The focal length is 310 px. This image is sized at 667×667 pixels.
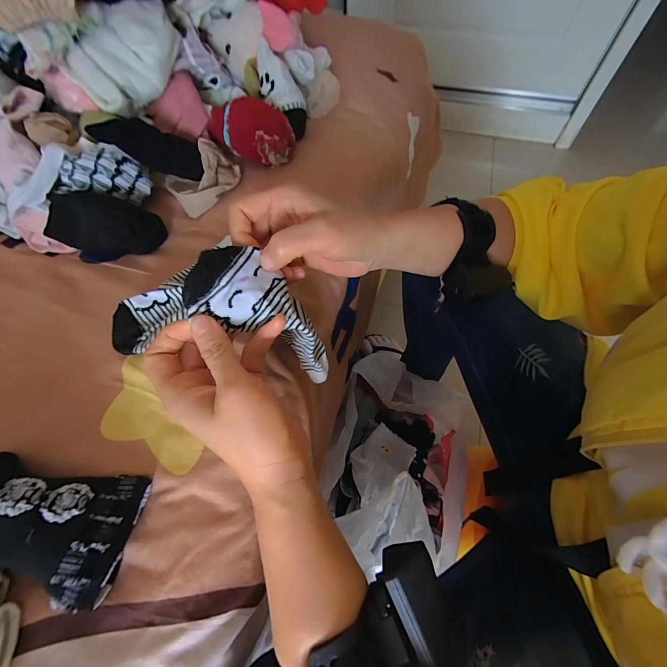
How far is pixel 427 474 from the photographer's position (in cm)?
58.6

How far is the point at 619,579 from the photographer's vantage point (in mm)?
179

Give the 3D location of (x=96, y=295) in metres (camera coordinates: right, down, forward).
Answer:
(-0.240, -0.038, 0.316)

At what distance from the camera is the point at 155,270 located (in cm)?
33.6

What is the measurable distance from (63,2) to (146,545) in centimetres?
50.1

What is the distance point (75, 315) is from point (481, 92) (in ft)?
4.91

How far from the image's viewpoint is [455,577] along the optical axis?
12.94 inches

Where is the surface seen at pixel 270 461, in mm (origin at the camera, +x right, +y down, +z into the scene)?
(-37, 76, 185)

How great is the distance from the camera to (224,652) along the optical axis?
0.707 ft

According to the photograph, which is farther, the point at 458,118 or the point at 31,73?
the point at 458,118

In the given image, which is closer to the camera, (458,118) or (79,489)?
(79,489)

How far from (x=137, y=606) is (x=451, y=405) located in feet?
1.67

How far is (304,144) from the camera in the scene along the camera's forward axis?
425 mm

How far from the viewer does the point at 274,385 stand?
0.936 ft

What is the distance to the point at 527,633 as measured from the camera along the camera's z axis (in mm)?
278

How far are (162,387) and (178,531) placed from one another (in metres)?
0.11

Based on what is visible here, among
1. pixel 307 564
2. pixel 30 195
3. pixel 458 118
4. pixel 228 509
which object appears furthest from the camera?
pixel 458 118

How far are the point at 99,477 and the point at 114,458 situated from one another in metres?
0.02

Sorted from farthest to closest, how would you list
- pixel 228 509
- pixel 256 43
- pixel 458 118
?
pixel 458 118 → pixel 256 43 → pixel 228 509

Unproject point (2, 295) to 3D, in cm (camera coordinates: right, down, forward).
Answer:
(-34.2, -3.9, 32.2)

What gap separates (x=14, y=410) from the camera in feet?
0.84

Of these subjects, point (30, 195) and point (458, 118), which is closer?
point (30, 195)

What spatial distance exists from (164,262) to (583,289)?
43.4 cm
